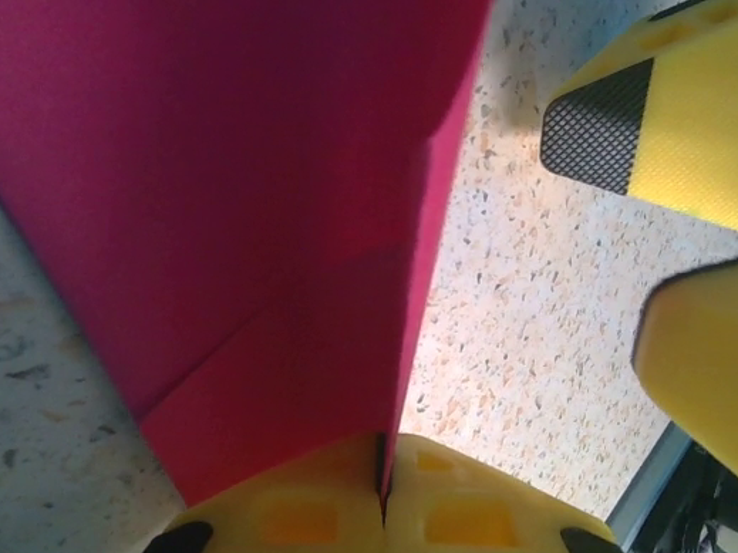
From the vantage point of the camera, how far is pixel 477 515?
0.07 m

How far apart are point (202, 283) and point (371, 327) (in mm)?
34

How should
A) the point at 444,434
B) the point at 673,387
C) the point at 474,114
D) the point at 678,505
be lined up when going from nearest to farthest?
the point at 673,387 → the point at 474,114 → the point at 444,434 → the point at 678,505

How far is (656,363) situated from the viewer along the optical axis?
62 mm

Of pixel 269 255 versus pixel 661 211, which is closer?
pixel 269 255

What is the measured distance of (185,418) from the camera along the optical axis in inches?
3.26

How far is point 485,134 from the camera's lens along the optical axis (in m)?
0.12

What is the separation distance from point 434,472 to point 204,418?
0.116 feet

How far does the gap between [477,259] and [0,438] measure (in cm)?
9.4

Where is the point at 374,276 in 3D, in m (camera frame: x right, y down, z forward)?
(0.001, 0.000, 0.101)

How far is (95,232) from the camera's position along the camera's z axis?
2.68 inches

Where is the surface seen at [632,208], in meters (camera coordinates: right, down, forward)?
(0.088, -0.023, 0.182)

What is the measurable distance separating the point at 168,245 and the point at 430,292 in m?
0.06

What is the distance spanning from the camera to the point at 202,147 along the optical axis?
2.94 inches

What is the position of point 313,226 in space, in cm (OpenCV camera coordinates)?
(-0.9, -0.8, 9.1)

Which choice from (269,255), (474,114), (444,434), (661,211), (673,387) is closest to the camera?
(673,387)

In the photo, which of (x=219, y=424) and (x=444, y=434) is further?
(x=444, y=434)

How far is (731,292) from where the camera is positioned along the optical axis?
5.4cm

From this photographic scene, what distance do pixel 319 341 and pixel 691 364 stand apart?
57 millimetres

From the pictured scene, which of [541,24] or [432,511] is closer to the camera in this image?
[432,511]

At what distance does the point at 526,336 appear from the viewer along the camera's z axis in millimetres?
152

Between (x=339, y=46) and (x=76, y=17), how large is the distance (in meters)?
0.04

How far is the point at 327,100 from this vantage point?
8.7 cm
